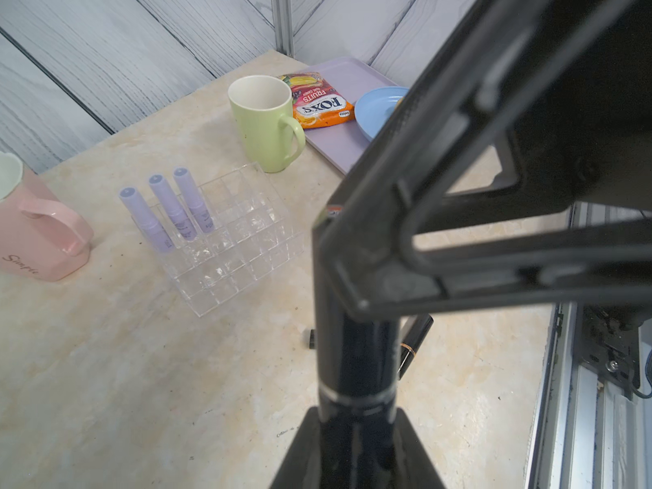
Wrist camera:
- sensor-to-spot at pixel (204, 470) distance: 23.4 centimetres.
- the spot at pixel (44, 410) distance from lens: 25.6 centimetres.
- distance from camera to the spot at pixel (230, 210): 39.4 centimetres.
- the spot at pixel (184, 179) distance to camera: 28.8 centimetres.
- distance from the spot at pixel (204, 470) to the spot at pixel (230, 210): 27.7 centimetres.
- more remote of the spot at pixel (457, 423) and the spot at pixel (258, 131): The spot at pixel (258, 131).
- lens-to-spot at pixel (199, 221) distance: 35.1 centimetres.
